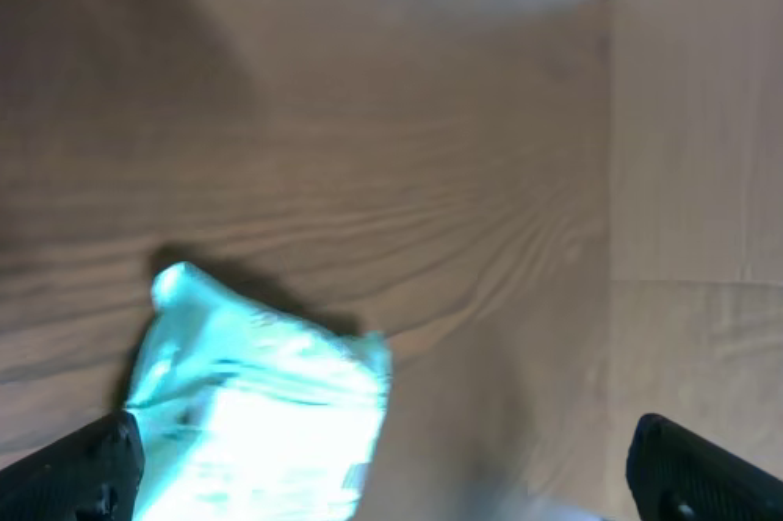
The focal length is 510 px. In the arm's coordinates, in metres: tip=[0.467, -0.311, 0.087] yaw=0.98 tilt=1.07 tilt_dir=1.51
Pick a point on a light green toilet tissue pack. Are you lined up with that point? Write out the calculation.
Light green toilet tissue pack: at (257, 401)
Going straight down, the gripper lands at: (119, 380)
Gap right in the picture ≈ 0.028 m
Gap up in the picture ≈ -0.008 m
Picture right, in the arm's axes = (cos(yaw), sin(yaw)) = (cos(0.98), sin(0.98)) = (0.557, 0.830)
Picture up, in the arm's axes = (-sin(yaw), cos(yaw)) = (-0.830, 0.557)
Move = gap right * picture right + gap up * picture up = 0.028 * (0.557, 0.830) + (-0.008) * (-0.830, 0.557) = (0.022, 0.019) m
New position = tip + move = (0.467, -0.311) + (0.022, 0.019) = (0.489, -0.292) m
Distance to move = sqrt(0.022^2 + 0.019^2) = 0.029 m
Lined up (within 0.02 m)? 0.029 >= 0.02, so no
